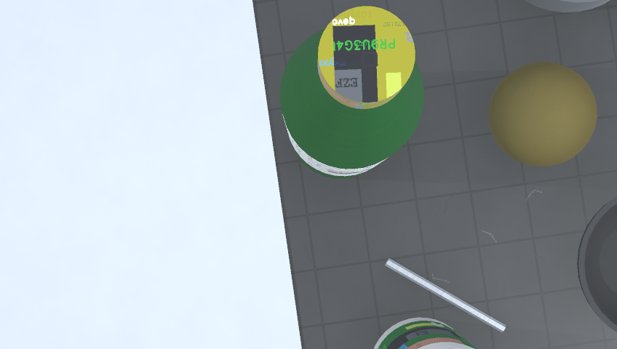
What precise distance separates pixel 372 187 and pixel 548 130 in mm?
106

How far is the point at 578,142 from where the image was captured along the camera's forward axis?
1.476ft

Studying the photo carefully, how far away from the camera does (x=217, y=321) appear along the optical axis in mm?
1352

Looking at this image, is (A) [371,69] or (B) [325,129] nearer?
(A) [371,69]

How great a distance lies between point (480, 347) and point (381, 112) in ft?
0.758

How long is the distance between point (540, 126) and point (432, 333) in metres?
0.119

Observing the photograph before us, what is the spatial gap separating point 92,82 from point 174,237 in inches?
10.94

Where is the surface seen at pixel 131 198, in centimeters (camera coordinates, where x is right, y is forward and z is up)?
(-27.9, 136.0, -3.8)

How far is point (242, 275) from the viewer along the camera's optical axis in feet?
4.445

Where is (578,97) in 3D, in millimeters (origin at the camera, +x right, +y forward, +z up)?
(138, 444, 39)

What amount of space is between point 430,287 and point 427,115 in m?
0.098

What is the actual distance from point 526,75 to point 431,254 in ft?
0.377

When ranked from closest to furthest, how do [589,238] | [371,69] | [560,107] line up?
[371,69]
[560,107]
[589,238]

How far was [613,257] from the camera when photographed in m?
0.490

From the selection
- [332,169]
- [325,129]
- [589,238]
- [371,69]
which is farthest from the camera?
[589,238]

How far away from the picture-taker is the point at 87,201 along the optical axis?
1.360 meters

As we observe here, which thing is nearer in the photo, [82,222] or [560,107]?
[560,107]

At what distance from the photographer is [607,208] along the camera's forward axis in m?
0.462

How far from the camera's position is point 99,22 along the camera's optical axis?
4.501 ft

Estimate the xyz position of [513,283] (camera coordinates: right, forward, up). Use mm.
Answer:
(117, 493, -62)

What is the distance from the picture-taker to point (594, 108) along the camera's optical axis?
1.483 ft

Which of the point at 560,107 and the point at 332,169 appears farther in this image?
the point at 560,107

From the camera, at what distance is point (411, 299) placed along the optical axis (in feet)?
1.617
